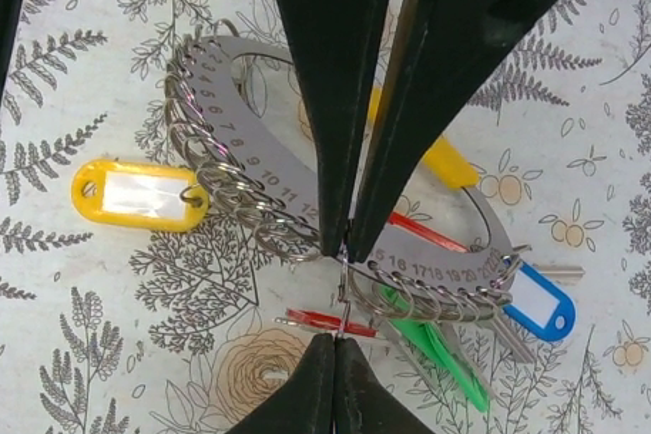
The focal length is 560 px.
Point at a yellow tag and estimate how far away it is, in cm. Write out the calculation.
Pixel: (126, 194)
Endpoints: (71, 187), (207, 204)
Apparent size = √((207 - 71)² + (204 - 187)²) = 137 px
Actual size ≈ 4.6 cm
Distance from the camera = focal length · actual size / apparent size = 560 · 4.6 / 137 = 18.8 cm
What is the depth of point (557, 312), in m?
0.236
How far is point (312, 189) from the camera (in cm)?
16.0
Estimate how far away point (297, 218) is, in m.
0.153
